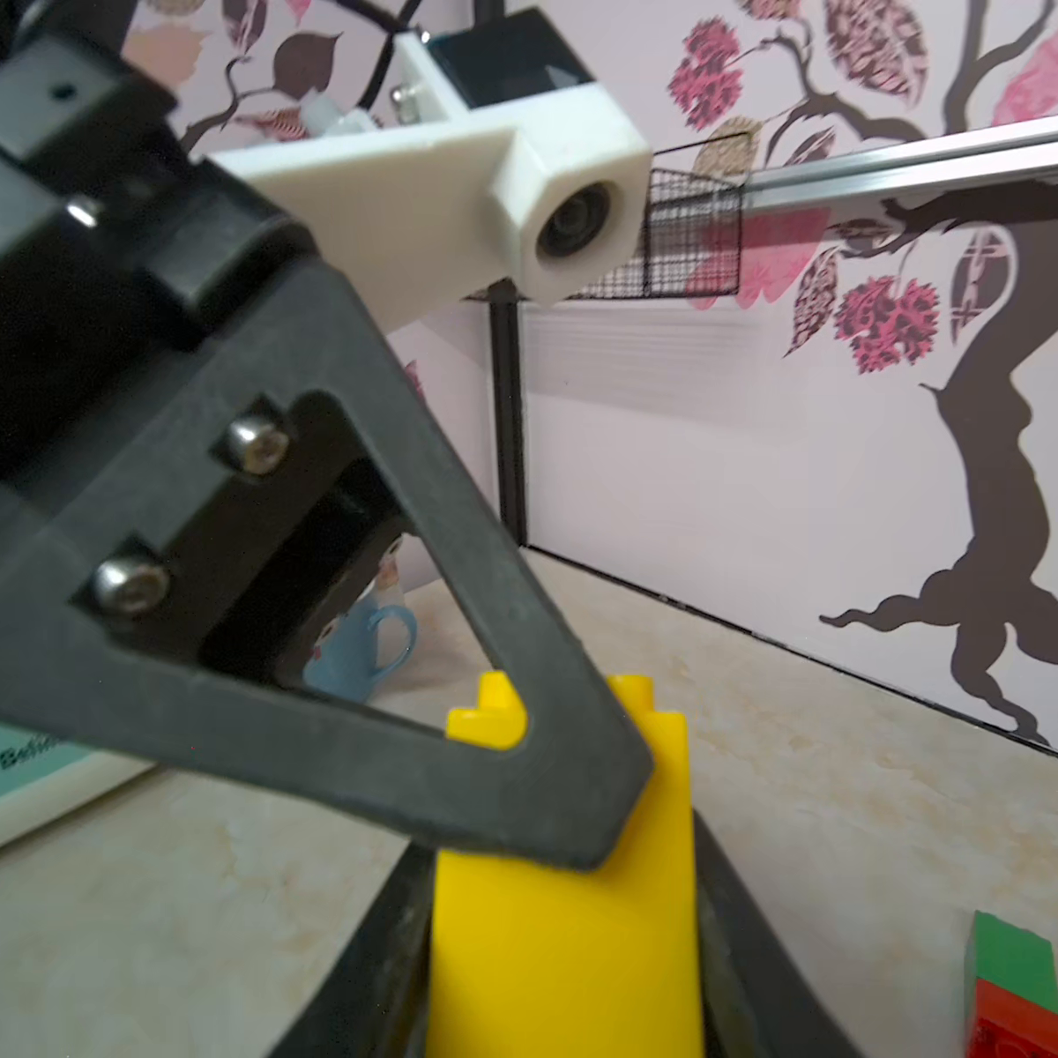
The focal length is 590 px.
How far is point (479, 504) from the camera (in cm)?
7.4
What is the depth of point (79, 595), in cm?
6.6
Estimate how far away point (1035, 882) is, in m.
0.36
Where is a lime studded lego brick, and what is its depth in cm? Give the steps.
Location: (1009, 957)
Edges: (1009, 992), (1026, 930)
Apparent span = √((1026 − 1009)² + (992 − 930)²) = 64 px
True span ≈ 3.3 cm
Distance = focal length × true span / apparent span = 590 × 3.3 / 64 = 30.4 cm
